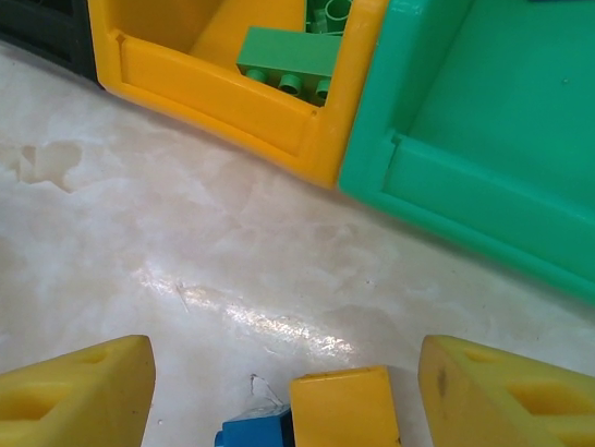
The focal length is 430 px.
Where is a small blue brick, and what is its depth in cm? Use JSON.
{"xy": [260, 430], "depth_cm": 13.4}
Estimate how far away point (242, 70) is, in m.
0.184
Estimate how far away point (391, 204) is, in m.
0.146
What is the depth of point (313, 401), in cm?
13.4
